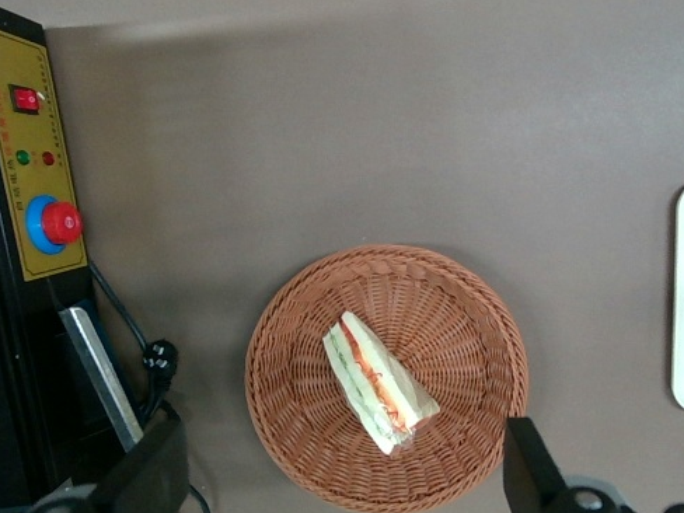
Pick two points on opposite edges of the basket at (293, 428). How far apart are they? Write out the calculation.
Actual span ≈ 29.4 cm
Edge pixels: (326, 501), (444, 256)
Span in the image = sqrt((444 - 326)^2 + (501 - 256)^2) = 272 px
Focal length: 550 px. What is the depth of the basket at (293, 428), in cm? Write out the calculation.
Distance from the camera = focal length * actual span / span in the image = 550 * 29.4 / 272 = 59.4 cm
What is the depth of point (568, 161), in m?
0.588
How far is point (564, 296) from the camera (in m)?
0.607
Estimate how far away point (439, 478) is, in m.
0.595
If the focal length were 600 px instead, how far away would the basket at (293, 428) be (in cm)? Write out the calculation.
Distance from the camera = focal length * actual span / span in the image = 600 * 29.4 / 272 = 64.9 cm
